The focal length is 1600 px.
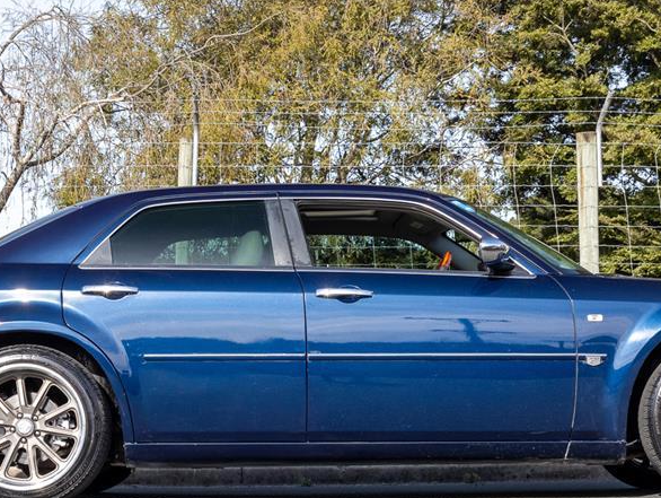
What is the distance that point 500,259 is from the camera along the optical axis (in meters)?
7.90

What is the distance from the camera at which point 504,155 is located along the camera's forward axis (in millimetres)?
22208

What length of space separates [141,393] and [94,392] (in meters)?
0.24

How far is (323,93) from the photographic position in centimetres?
3152

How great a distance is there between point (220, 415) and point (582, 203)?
7228 millimetres

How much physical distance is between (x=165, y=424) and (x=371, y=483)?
182cm

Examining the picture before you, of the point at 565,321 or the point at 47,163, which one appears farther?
the point at 47,163

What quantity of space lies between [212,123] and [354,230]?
351 inches

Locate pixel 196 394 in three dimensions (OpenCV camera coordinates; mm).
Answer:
(-640, 696, 7638)

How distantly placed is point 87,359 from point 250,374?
0.83 metres

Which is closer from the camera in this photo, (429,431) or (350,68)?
(429,431)

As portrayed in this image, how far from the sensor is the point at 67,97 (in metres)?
18.1

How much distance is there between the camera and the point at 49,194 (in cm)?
1774

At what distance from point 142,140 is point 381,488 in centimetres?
911

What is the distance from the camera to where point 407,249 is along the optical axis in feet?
26.8

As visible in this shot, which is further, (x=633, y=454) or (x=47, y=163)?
(x=47, y=163)

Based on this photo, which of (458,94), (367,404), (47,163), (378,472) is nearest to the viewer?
(367,404)

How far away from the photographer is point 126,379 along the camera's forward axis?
766 cm

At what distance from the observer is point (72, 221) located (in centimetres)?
803

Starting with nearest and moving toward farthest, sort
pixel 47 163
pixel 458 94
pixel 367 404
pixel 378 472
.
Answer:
pixel 367 404 < pixel 378 472 < pixel 47 163 < pixel 458 94

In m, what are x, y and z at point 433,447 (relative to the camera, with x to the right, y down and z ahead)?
(0.50, 0.96, 7.69)

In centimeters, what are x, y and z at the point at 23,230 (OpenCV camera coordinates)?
(-156, -9, 813)

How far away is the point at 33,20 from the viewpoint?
58.9 feet
